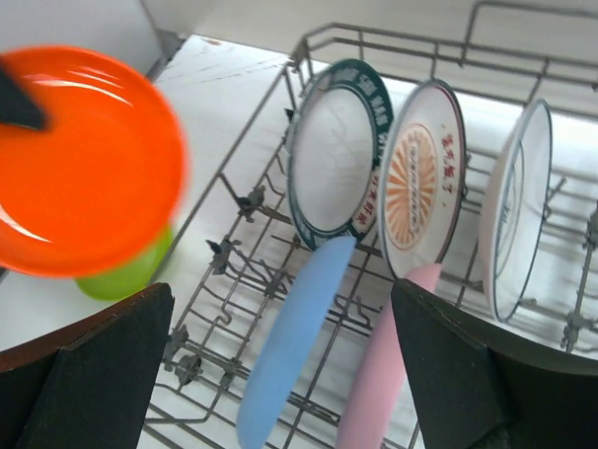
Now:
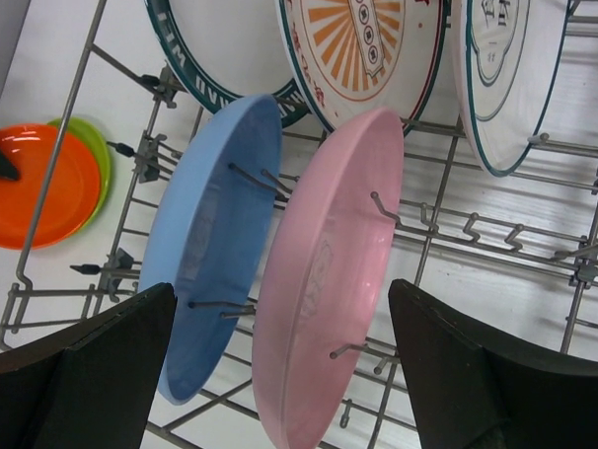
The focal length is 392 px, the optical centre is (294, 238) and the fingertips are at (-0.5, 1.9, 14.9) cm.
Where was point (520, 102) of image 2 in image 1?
[511, 272]
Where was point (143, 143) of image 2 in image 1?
[224, 245]
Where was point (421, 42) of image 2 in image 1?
[444, 216]
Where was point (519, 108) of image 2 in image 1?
[511, 276]
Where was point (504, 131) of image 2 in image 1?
[501, 290]
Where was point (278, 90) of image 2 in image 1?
[337, 227]
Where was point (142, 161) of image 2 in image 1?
[220, 258]
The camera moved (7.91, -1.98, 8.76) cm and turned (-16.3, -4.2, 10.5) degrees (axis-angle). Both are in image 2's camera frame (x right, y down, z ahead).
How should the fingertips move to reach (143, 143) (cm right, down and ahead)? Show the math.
In image 1: (224, 245)
Lens distortion: small
Without the rotation = (224, 245) rotated by (16.3, 4.2, -10.5) degrees = (244, 143)
Disparity in x = 244 − 143 = 101 px
Pixels from centre = 244 − 294 = -50 px
Depth = (focal length × move right − pixels from centre × move ahead) / disparity = (392 × 7.91 − (-50) × 8.76) / 101 = (3100.72 − (-438)) / 101 = 3538.72 / 101 = 35.0 cm
Right of the camera ≈ -13.6 cm
Down from the camera ≈ -8.6 cm
From the fingertips = (right, down, depth) − fingertips = (-13.6, -8.6, 35.0) − (-0.5, 1.9, 14.9) = (-13.1, -10.5, 20.1) cm
Between the fingers? no
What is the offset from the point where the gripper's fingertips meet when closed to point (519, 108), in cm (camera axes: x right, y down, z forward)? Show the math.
In image 1: (511, 276)
Lens distortion: small
Without the rotation = (511, 276) rotated by (16.3, 4.2, -10.5) degrees = (550, 117)
Disparity in x = 550 − 519 = 31 px
Pixels from centre = 550 − 294 = 256 px
Depth = (focal length × move right − pixels from centre × move ahead) / disparity = (392 × 7.91 − 256 × 8.76) / 31 = (3100.72 − 2242.56) / 31 = 858.16 / 31 = 27.7 cm
Right of the camera ≈ 16.1 cm
Down from the camera ≈ -9.4 cm
From the fingertips = (right, down, depth) − fingertips = (16.1, -9.4, 27.7) − (-0.5, 1.9, 14.9) = (16.6, -11.3, 12.8) cm
Between the fingers? no
